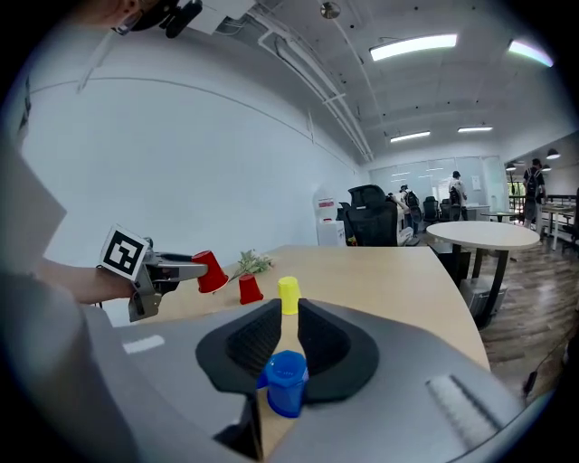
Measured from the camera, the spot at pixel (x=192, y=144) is 70.2 centimeters away.
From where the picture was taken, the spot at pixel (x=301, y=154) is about 164.8 centimeters away.
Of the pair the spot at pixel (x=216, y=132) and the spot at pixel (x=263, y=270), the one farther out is the spot at pixel (x=216, y=132).
